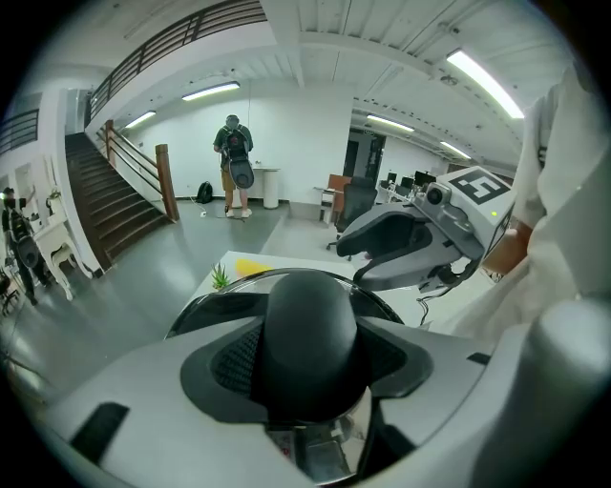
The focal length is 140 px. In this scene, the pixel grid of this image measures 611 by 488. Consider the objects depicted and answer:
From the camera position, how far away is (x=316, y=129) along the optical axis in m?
2.273

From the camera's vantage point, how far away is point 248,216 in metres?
2.290

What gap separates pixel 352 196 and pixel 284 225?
133.7 centimetres

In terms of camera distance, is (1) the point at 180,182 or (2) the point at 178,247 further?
(1) the point at 180,182

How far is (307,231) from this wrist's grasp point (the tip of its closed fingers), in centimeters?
251.8

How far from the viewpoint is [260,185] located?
2.797 metres

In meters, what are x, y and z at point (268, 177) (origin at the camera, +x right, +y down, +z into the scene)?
(-0.697, -1.230, 2.381)

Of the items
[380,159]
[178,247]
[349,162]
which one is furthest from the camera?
[349,162]

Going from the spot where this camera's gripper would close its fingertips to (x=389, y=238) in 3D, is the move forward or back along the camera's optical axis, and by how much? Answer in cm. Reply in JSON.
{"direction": "forward", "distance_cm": 5.0}

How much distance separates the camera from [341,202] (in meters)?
2.625

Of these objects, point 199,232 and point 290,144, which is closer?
point 199,232

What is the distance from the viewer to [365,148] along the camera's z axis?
4946 mm

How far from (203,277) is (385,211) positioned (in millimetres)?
1455

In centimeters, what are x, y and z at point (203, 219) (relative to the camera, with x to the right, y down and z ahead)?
(-171.3, -44.6, 206.1)

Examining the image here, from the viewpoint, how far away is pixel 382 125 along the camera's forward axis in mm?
3307

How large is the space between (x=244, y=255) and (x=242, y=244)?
109.2 cm

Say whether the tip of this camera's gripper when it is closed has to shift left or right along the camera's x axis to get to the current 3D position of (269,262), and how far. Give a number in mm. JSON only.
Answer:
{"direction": "left", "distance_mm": 172}

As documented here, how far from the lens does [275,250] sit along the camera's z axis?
194.9 cm

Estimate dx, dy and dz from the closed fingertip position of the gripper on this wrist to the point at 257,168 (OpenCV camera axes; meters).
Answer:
(-0.903, -1.446, 2.186)

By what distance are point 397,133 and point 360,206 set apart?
418.1 cm

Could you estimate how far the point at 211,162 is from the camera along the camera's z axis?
2539 millimetres

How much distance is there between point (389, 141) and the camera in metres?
4.068

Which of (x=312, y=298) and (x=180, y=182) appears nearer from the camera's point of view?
(x=312, y=298)

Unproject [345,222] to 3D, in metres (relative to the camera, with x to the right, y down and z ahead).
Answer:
(0.527, -0.343, 1.999)

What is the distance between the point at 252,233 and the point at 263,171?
1.368m

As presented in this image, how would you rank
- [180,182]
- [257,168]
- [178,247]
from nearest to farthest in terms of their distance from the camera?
[178,247], [257,168], [180,182]

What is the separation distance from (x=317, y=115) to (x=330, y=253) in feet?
8.342
